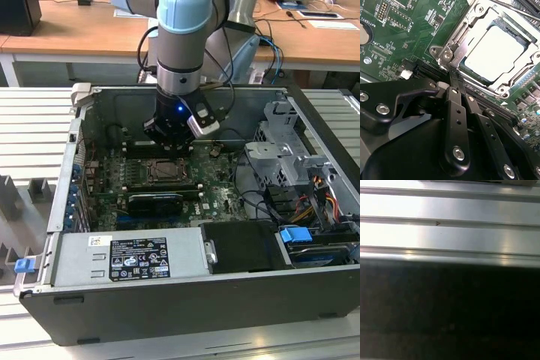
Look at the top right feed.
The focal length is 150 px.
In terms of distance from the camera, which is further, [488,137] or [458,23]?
[458,23]

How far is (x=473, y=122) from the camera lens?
99 millimetres

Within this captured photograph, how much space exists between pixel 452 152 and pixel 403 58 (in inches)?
4.43

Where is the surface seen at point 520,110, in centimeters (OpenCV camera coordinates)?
(8.6, 2.5, 18.5)

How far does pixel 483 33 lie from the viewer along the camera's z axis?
0.416 ft

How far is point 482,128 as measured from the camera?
89mm

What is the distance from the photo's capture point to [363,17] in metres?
0.125

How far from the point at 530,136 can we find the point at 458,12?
7.47 inches

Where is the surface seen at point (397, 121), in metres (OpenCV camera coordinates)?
(-0.033, 0.019, 0.091)

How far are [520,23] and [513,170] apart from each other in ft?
0.373

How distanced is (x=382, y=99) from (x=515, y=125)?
0.162 meters

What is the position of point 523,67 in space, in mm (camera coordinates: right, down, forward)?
(72, -22, 148)

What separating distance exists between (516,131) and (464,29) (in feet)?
0.443

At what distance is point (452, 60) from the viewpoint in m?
0.140

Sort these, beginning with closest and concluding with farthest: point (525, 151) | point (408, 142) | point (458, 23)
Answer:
point (408, 142) → point (525, 151) → point (458, 23)

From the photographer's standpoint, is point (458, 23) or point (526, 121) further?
point (526, 121)

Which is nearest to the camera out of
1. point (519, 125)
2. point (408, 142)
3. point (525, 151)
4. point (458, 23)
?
point (408, 142)

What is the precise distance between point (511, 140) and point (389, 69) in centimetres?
12.9

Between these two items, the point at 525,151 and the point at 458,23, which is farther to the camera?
the point at 458,23

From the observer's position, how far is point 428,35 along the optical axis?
0.134 m

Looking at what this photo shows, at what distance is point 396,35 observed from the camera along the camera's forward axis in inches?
5.28

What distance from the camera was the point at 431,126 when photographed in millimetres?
79

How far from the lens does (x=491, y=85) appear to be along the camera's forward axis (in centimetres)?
15.7
